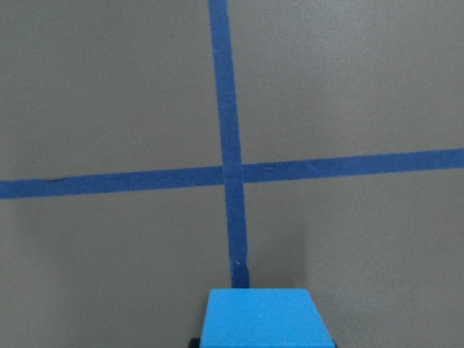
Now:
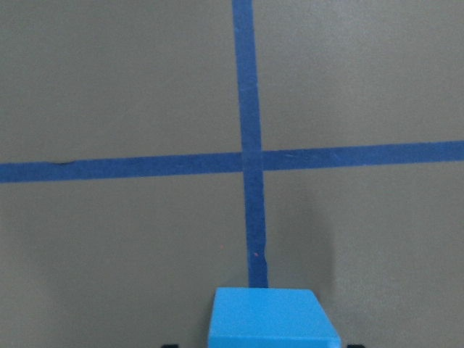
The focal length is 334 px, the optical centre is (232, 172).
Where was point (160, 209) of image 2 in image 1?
[147, 222]
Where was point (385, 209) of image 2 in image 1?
[361, 218]
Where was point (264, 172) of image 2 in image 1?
[244, 184]
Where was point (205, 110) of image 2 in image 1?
[187, 127]
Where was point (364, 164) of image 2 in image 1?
[339, 175]
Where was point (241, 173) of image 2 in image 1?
[223, 186]
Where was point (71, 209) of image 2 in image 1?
[63, 223]
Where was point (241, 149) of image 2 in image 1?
[222, 163]
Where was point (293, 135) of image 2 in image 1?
[272, 149]
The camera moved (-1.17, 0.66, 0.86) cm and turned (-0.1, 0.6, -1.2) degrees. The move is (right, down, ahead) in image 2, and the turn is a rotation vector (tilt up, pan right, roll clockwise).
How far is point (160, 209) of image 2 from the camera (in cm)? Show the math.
Same point in image 1: (147, 222)
Lens distortion: small
Corrected for the turn = (147, 222) rotated by (0.1, -0.6, 1.2) degrees = (142, 220)
Parallax in x = 142 - 160 = -18 px
Pixels from centre = 142 - 232 = -90 px
Depth = (focal length * move right - pixels from centre * move ahead) / parallax = (334 * (-1.17) - (-90) * 0.86) / (-18) = (-390.78 - (-77.4)) / (-18) = -313.38 / (-18) = 17.4 cm
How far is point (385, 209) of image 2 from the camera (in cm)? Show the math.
Same point in image 1: (361, 218)
Lens distortion: small
Corrected for the turn = (361, 218) rotated by (0.1, -0.6, 1.2) degrees = (356, 220)
Parallax in x = 356 - 385 = -29 px
Pixels from centre = 356 - 232 = 124 px
Depth = (focal length * move right - pixels from centre * move ahead) / parallax = (334 * (-1.17) - 124 * 0.86) / (-29) = (-390.78 - 106.64) / (-29) = -497.42 / (-29) = 17.2 cm
